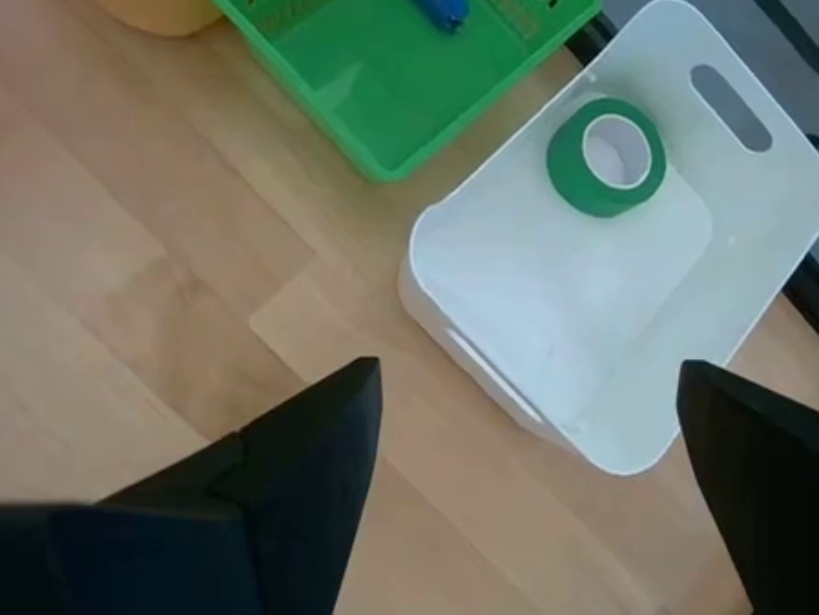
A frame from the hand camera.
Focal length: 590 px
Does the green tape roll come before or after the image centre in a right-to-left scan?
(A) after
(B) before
B
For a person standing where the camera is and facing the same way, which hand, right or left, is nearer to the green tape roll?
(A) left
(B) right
B
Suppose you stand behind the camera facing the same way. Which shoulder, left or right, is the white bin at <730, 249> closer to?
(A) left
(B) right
B
